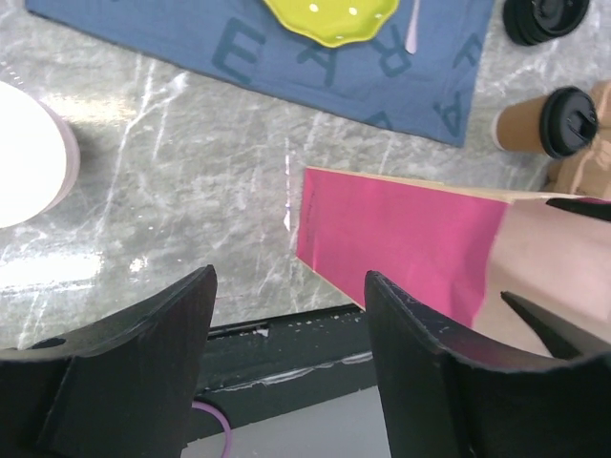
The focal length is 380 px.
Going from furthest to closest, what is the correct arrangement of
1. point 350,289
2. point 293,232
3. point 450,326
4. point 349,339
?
1. point 349,339
2. point 293,232
3. point 350,289
4. point 450,326

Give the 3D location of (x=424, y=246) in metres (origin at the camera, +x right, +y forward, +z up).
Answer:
(0.079, 0.245, -0.010)

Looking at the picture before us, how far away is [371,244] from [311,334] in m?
0.21

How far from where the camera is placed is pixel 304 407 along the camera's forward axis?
1.583 ft

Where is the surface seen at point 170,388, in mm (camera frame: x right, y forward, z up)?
(-36, 101, -43)

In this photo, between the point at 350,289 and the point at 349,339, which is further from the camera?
the point at 349,339

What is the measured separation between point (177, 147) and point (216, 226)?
9.1cm

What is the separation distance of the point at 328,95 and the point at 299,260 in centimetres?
19.5

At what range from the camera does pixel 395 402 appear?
10.0 cm

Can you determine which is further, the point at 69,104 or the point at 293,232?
the point at 293,232

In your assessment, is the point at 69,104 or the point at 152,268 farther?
the point at 152,268

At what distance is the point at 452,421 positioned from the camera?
6.2cm

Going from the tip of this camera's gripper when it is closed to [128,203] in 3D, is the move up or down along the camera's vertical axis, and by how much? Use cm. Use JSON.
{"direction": "up", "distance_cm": 4.5}

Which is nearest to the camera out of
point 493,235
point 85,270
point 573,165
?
point 493,235

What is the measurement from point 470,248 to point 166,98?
1.020 ft

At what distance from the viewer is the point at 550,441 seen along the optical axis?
0.142ft

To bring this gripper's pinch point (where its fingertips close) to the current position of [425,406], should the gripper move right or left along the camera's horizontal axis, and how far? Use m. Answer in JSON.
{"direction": "right", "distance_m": 0.031}

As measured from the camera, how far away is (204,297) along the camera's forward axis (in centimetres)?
13.4

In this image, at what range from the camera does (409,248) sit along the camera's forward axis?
0.26 m

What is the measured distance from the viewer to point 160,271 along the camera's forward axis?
0.39m

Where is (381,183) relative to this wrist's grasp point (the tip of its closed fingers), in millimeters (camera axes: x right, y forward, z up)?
(66, 142, 55)

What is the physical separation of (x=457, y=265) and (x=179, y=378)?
0.556 feet

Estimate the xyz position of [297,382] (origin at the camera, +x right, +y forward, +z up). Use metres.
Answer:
(-0.009, 0.470, -0.190)

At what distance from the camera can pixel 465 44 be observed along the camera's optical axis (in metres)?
0.49

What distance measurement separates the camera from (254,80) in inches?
15.47

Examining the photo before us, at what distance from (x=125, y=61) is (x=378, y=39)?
11.08 inches

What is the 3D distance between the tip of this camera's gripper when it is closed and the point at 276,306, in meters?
0.31
